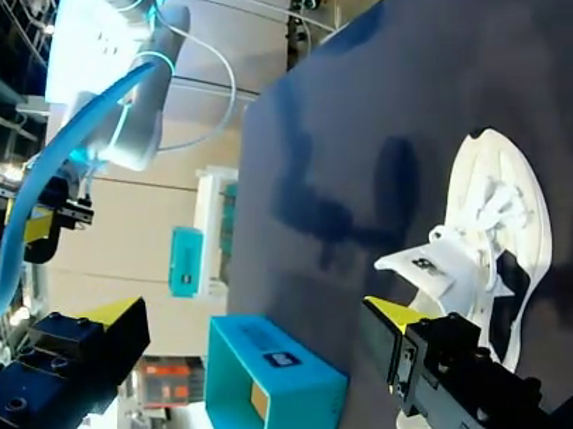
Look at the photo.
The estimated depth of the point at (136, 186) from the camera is 198 cm.
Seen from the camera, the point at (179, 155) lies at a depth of 209 cm.
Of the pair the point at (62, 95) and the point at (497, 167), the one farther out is the point at (62, 95).
